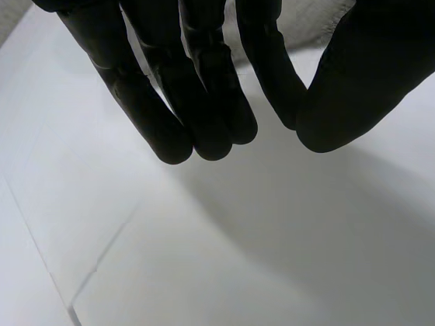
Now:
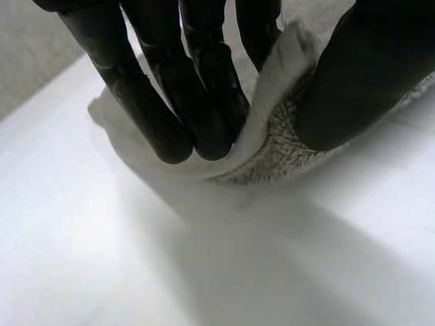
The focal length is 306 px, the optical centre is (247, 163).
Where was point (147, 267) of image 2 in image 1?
[163, 186]
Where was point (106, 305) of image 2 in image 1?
[133, 224]
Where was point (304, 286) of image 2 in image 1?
[309, 181]
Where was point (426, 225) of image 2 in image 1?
[424, 110]
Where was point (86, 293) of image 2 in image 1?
[113, 216]
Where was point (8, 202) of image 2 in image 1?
[21, 148]
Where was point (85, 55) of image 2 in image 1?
out of view
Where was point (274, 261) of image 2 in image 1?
[280, 164]
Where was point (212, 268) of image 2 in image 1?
[223, 178]
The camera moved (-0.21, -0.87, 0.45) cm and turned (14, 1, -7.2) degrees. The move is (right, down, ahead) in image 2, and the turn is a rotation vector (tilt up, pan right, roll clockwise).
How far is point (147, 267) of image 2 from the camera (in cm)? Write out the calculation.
Match in image 1: (163, 186)
Lens distortion: small
Without the rotation = (163, 186) rotated by (-14, -1, 7.2) degrees = (146, 252)
Disparity in y = 252 - 267 = -15 px
Pixels from centre = 252 - 163 = 89 px
Depth = (focal length * move down - pixels from centre * move ahead) / disparity = (306 * (-0.87) - 89 * 0.45) / (-15) = (-266.22 - 40.05) / (-15) = -306.27 / (-15) = 20.4 cm
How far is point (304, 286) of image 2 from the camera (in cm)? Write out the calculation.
Match in image 1: (309, 181)
Lens distortion: small
Without the rotation = (309, 181) rotated by (-14, -1, 7.2) degrees = (299, 266)
Disparity in y = 266 - 286 = -20 px
Pixels from centre = 266 - 163 = 103 px
Depth = (focal length * move down - pixels from centre * move ahead) / disparity = (306 * (-0.87) - 103 * 0.45) / (-20) = (-266.22 - 46.35) / (-20) = -312.57 / (-20) = 15.6 cm
